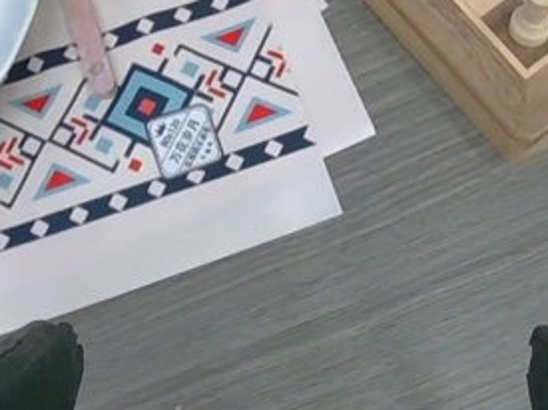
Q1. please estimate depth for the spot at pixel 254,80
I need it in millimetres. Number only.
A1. 358

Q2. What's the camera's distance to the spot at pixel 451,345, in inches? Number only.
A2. 12.4

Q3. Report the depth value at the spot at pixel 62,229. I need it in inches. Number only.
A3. 13.8

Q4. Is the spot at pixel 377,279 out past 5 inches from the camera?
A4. yes

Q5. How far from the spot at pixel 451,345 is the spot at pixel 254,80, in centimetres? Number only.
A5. 14.6

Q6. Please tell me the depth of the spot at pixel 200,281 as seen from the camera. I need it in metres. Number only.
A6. 0.336

